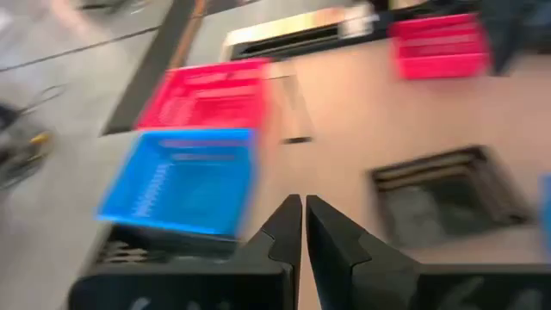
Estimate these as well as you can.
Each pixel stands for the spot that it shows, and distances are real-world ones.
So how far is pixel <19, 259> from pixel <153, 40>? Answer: The distance is about 2272 millimeters.
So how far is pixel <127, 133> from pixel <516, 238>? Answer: The distance is about 2399 millimeters.
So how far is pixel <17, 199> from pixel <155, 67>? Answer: The distance is about 1555 millimeters.
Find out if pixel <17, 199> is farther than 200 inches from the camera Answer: No
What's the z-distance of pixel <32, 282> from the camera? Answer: Estimated at 1669 millimeters.
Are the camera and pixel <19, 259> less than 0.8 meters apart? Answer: No
